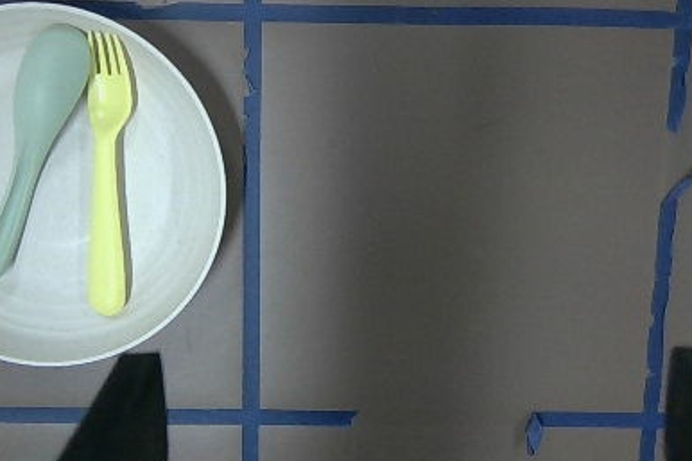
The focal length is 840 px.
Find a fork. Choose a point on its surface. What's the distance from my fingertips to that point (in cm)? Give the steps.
Where the fingertips would meet: at (413, 373), depth ≈ 15.9 cm
Fork: at (110, 86), depth ≈ 45.4 cm
Ahead = object depth − fingertip depth = 45.4 − 15.9 = 29.5 cm
Right of the fingertips ≈ -14.3 cm
Down from the fingertips ≈ -8.3 cm
Total distance = √(ahead² + right² + down²) = √(29.5² + (-14.3)² + (-8.3)²) = 33.8 cm
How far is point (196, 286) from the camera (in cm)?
46.2
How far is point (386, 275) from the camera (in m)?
0.49
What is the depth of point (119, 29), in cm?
43.6
